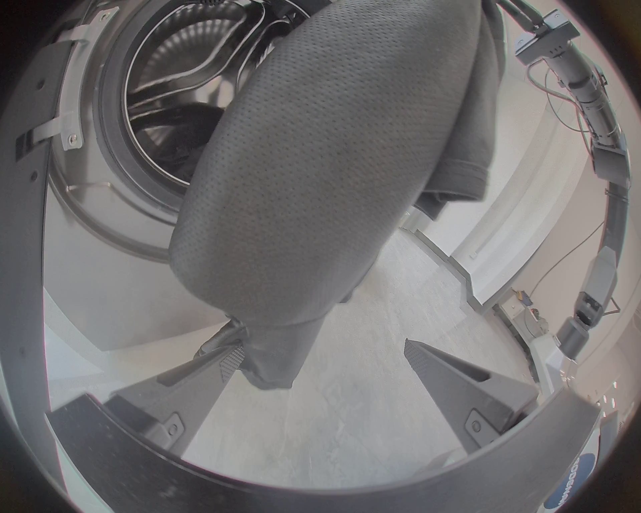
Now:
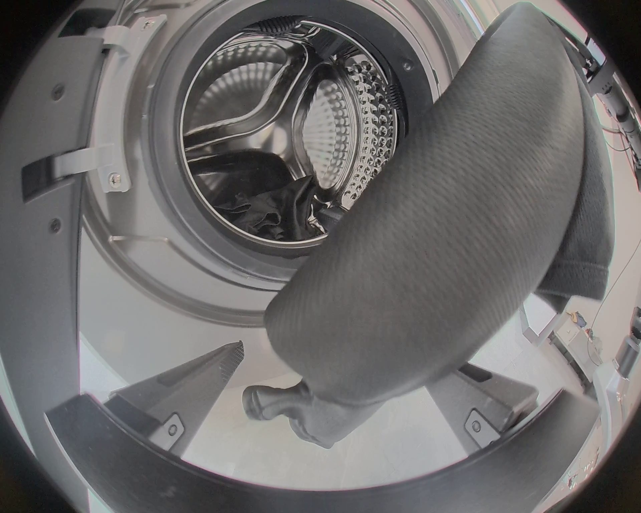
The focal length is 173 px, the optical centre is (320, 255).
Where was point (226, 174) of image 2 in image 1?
[173, 128]
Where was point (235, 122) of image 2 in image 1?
[184, 76]
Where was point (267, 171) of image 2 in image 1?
[210, 124]
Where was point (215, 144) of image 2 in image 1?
[164, 98]
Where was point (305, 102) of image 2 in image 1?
[255, 57]
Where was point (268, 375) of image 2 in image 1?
[212, 320]
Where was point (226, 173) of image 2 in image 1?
[173, 126]
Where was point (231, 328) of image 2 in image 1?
[166, 265]
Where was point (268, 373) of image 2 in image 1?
[211, 318]
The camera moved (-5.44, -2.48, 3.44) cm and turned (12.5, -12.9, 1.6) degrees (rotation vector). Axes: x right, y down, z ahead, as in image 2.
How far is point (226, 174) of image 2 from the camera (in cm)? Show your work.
Same point in image 1: (173, 128)
Lens distortion: too large to triangulate
Depth: about 34.7 cm
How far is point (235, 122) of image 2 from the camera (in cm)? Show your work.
Same point in image 1: (184, 76)
Lens distortion: too large to triangulate
Depth: about 28.6 cm
